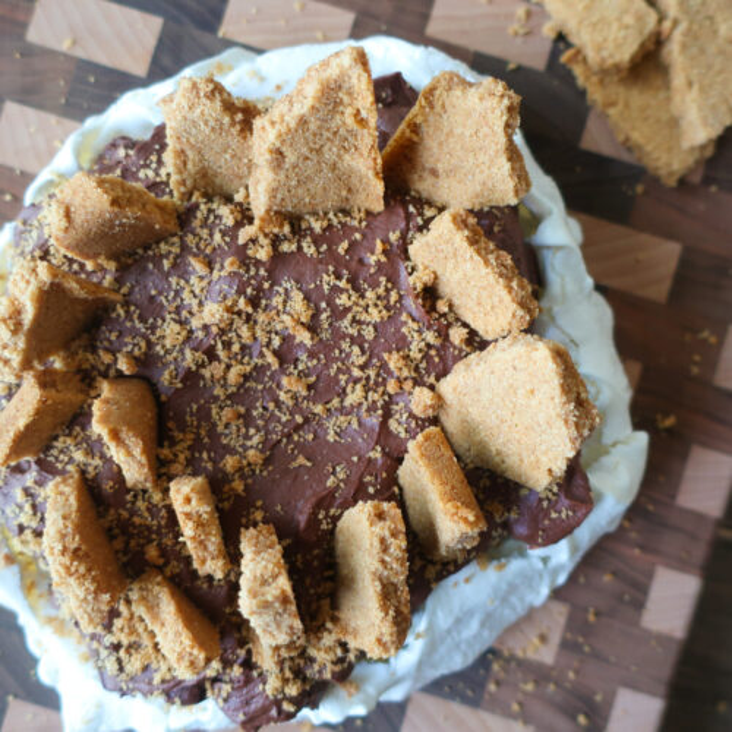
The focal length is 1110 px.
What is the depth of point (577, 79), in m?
0.446
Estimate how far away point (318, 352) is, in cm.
37.2
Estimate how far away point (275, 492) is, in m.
0.368
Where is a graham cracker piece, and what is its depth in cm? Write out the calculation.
Location: (321, 144)
Edge pixels: (290, 213), (360, 49)
Size in the image = √((360 − 290)² + (213 − 49)²) = 178 px
Real size ≈ 5.6 cm
Depth = focal length × real size ÷ size in the image = 1110 × 5.6 ÷ 178 = 34.9 cm
